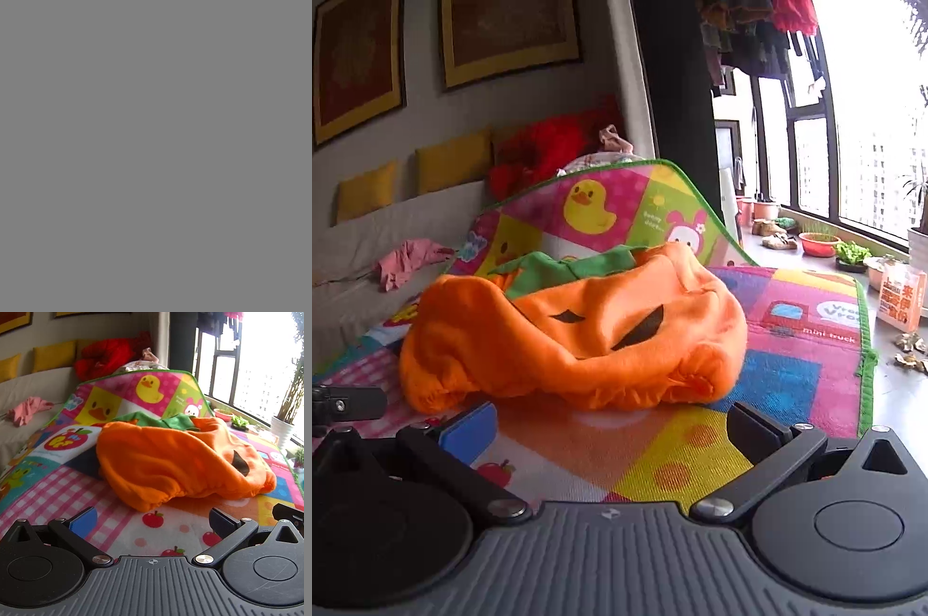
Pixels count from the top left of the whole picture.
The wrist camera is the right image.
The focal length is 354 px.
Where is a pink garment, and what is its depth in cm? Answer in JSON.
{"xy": [405, 262], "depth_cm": 105.4}
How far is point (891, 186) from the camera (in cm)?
169.1
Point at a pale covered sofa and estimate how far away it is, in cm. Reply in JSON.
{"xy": [322, 284], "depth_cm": 128.8}
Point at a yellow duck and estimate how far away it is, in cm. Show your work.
Pixel: (587, 204)
Edge pixels: (564, 218), (605, 201)
Size in the image = sqrt((605 - 564)**2 + (218 - 201)**2) = 44 px
True size ~ 9.7 cm
Distance = focal length * true size / size in the image = 354 * 9.7 / 44 = 78.0 cm
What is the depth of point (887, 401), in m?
0.906
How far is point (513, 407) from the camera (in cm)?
27.9
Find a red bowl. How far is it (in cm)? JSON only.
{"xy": [817, 244], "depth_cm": 214.0}
